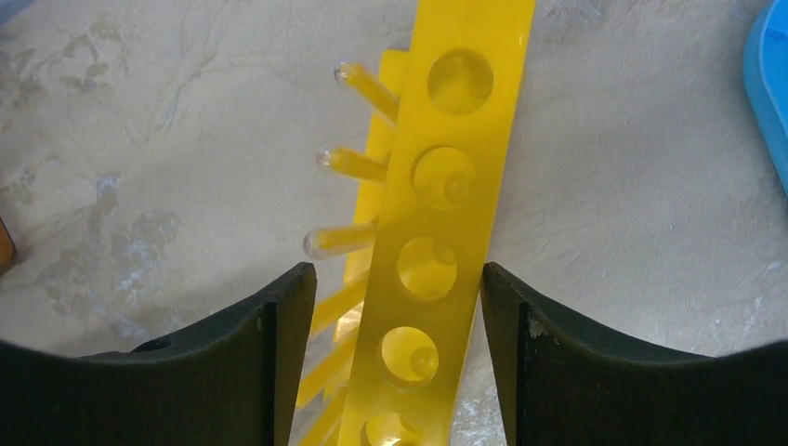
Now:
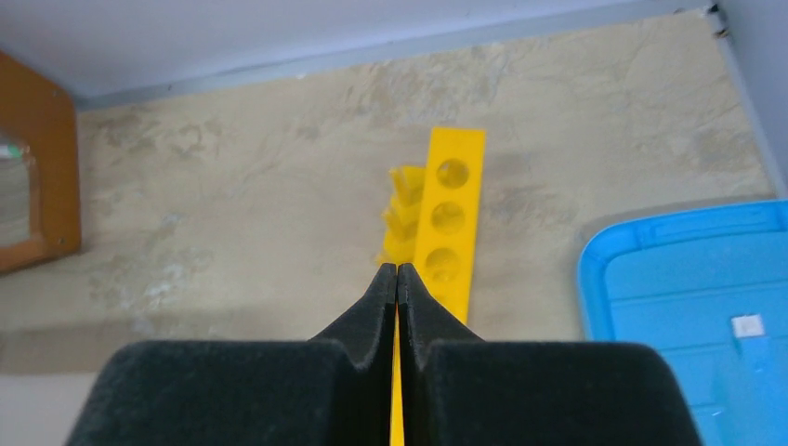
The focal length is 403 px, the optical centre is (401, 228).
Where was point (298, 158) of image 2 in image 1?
[239, 33]
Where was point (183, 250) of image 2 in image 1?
[138, 219]
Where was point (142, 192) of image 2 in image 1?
[56, 158]
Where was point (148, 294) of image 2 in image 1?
[119, 288]
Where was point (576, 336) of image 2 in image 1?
[762, 182]
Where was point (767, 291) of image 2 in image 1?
out of view
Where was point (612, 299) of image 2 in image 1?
out of view
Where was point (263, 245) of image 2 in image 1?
[236, 180]
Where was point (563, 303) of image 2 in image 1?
[726, 131]
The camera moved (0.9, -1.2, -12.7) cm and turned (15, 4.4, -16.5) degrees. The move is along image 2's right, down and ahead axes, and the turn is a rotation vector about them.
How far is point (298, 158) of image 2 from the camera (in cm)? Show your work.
Same point in image 1: (239, 33)
Lens distortion: small
Without the rotation = (239, 33) rotated by (-15, -4.4, 16.5) degrees = (264, 108)
Shift in y = 108 - 158 = -50 px
Pixels from centre = 108 - 228 = -120 px
Depth = (focal length · move down - pixels from centre · move ahead) / shift = (403 · (-1.2) - (-120) · (-12.7)) / (-50) = (-483.6 - 1524) / (-50) = -2007.6 / (-50) = 40.2 cm
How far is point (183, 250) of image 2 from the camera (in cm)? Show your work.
Same point in image 1: (138, 219)
Lens distortion: small
Without the rotation = (138, 219) rotated by (-15, -4.4, 16.5) degrees = (90, 242)
Shift in x = 90 - 183 = -93 px
Pixels from centre = 90 - 401 = -311 px
Depth = (focal length · move right - pixels from centre · move ahead) / shift = (403 · 0.9 - (-311) · (-12.7)) / (-93) = (362.7 - 3949.7) / (-93) = -3587 / (-93) = 38.6 cm
